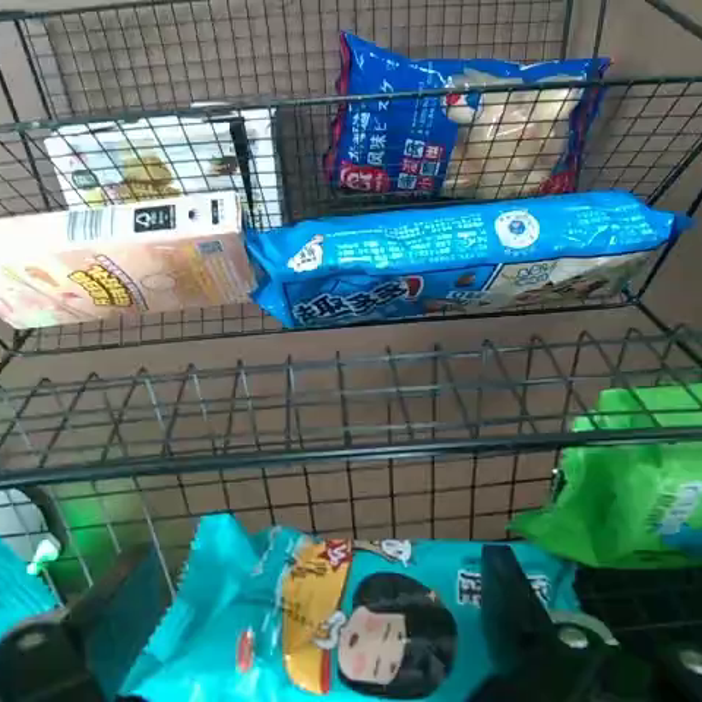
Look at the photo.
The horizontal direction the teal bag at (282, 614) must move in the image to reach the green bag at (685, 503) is right.
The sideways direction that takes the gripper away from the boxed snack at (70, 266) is right.
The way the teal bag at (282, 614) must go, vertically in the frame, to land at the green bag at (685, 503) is up.
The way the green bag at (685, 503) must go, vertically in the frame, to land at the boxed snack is up.
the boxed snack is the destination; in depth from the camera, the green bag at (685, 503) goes farther
